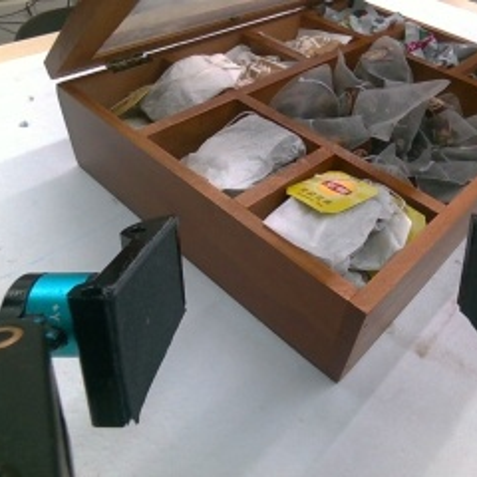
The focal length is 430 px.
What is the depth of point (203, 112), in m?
0.213
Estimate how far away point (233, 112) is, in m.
0.226
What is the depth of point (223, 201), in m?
0.166
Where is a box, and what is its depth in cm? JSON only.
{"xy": [326, 315], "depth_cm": 15.2}
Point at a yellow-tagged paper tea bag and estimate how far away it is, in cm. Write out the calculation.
Pixel: (332, 191)
Endpoints: (287, 191), (376, 191)
Apparent span = 376 - 287 = 89 px
Real span ≈ 3.7 cm
Distance = focal length · real span / apparent span = 430 · 3.7 / 89 = 17.9 cm
